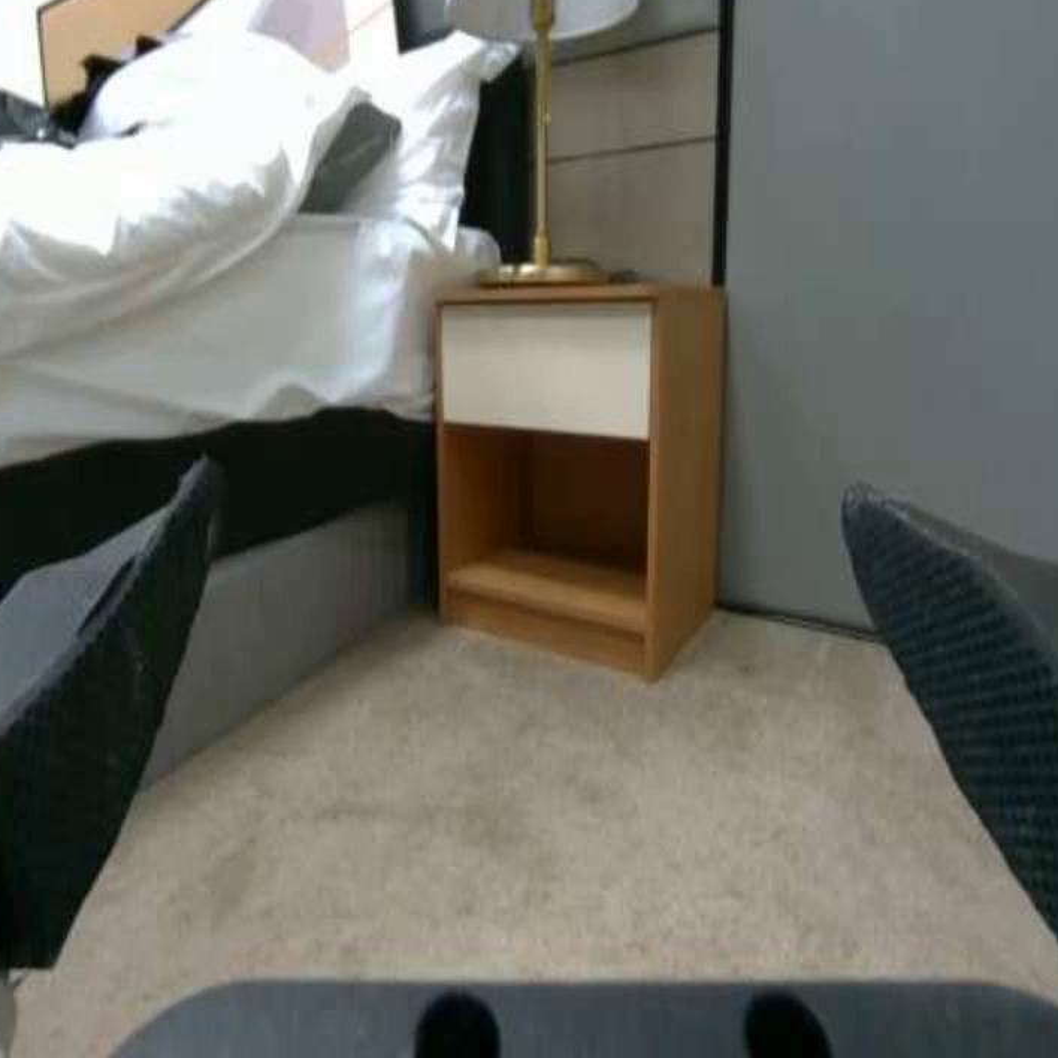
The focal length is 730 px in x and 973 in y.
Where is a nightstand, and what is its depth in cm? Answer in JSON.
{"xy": [577, 474], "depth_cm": 131.2}
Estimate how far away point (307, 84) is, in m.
0.980
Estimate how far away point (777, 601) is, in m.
1.212
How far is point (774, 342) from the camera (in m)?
1.150
